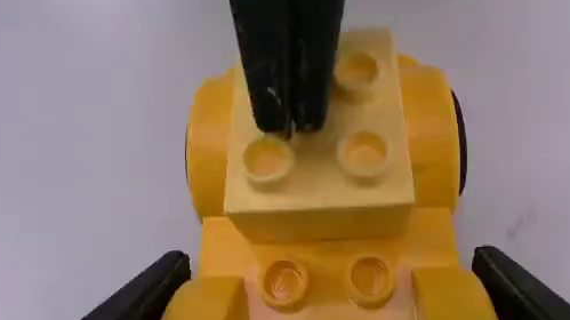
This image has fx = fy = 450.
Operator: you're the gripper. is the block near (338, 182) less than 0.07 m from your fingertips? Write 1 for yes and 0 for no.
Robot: 1
